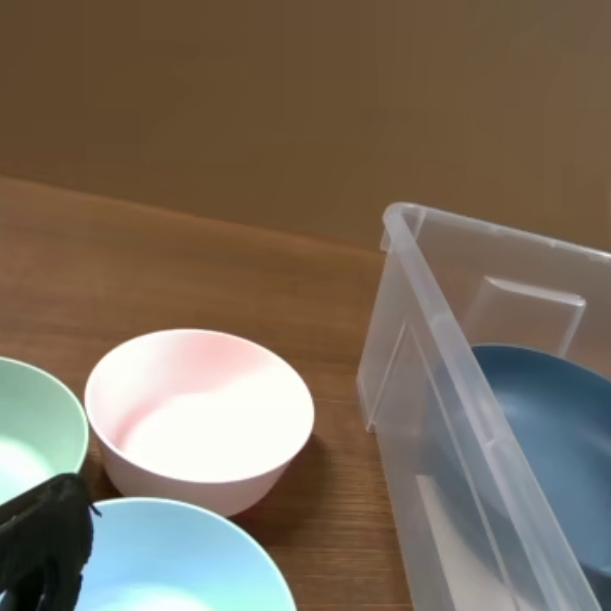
Please say distance from gripper finger tip until the light blue bowl at column 175, row 560. 18 cm
I need to center on the pink bowl at column 197, row 399. Shift left or right? Left
My fingers vs the container at column 487, row 282: how far apart, left to right? 10 cm to the right
how far do I still have to push forward to be even with the container at column 487, row 282 31 cm
I need the approach-axis distance from the fingertips to the pink bowl at column 197, row 399. 21 cm
